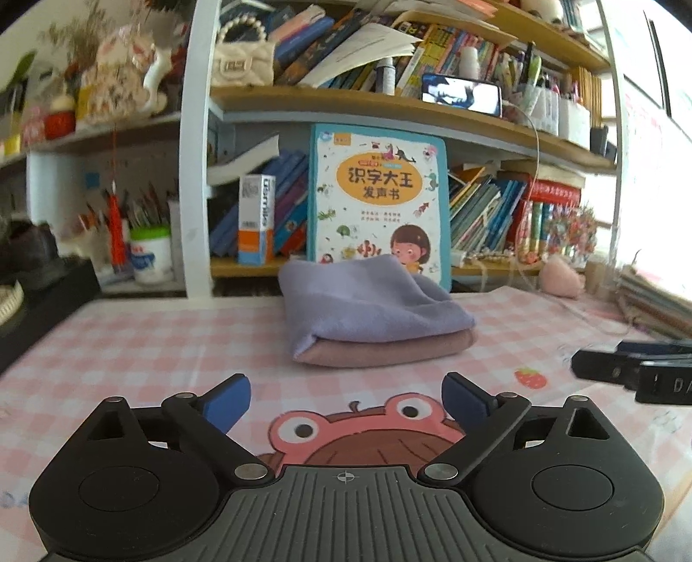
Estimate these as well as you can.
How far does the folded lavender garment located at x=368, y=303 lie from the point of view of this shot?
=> Roughly 30.7 cm from the viewpoint.
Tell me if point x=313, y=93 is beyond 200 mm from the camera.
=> Yes
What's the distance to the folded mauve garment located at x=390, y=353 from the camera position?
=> I'd say 30.4 cm.
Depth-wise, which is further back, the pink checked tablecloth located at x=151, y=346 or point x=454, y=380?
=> Looks like the pink checked tablecloth located at x=151, y=346.
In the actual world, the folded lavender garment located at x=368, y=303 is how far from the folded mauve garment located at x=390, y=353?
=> Roughly 5.2 cm in a straight line.
